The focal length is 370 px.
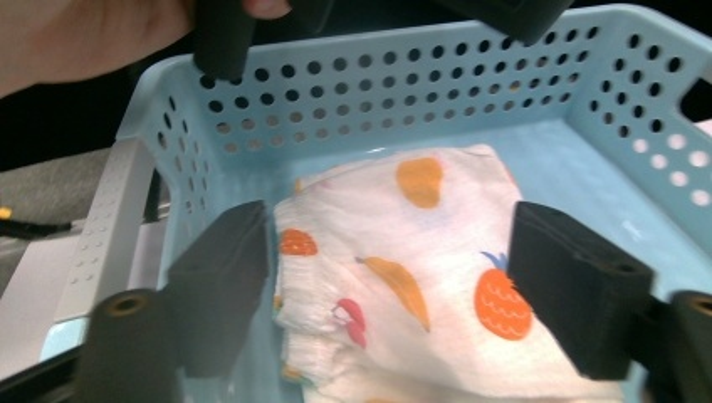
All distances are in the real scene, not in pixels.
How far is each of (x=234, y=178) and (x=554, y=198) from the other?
8.17 inches

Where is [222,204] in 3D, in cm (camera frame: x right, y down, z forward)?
(-8.4, 0.2, 23.0)

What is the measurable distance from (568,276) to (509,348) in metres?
0.097

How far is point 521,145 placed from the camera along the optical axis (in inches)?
10.28

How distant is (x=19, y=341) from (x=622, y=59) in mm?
381

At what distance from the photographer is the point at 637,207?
0.220 meters

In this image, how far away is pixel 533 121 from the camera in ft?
0.898

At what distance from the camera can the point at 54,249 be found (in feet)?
0.705

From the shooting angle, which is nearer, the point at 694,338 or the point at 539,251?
the point at 694,338

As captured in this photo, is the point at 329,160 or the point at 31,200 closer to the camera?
the point at 329,160

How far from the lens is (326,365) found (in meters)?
0.149

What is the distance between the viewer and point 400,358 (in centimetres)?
15.1

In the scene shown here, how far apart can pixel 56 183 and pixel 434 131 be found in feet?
4.715

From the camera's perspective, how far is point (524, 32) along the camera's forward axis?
0.097 m

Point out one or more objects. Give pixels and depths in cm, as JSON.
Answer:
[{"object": "cloth", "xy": [403, 252], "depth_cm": 18.6}]

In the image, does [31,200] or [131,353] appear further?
[31,200]

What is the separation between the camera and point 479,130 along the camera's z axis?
0.269 metres

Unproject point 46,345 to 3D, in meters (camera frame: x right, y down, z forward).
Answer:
(-0.077, 0.036, 0.090)
